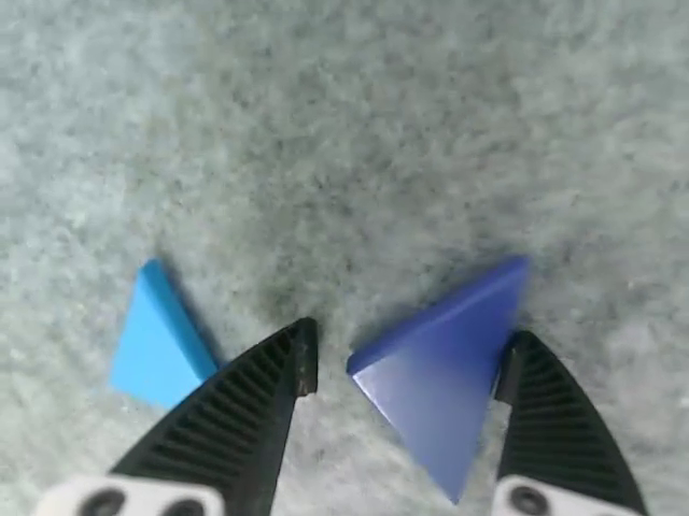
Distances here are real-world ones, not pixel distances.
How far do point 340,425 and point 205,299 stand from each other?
1.88 inches

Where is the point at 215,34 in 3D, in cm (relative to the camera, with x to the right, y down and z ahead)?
(-2.3, -4.0, 9.0)

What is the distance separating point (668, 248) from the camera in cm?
10.0

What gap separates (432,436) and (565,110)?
0.251ft

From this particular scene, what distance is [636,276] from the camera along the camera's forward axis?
0.339 feet

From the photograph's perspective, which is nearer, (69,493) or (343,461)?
(69,493)

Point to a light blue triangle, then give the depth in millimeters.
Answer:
(156, 343), 112 millimeters

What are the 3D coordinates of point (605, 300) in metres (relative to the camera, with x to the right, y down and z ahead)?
(0.058, 0.010, 0.106)

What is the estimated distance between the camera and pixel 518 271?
0.330 ft

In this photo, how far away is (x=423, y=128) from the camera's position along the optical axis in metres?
0.094

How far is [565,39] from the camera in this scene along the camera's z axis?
3.39 inches

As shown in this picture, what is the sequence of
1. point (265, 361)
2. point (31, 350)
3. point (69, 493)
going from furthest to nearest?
point (31, 350), point (265, 361), point (69, 493)

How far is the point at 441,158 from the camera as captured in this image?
9.6 centimetres

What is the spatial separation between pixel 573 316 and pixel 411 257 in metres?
0.038

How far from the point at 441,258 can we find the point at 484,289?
1.1 cm

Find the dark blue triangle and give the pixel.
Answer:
[441, 398]

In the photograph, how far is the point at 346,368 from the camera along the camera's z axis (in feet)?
0.387

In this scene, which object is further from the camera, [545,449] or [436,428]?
[436,428]

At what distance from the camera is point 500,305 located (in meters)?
0.104
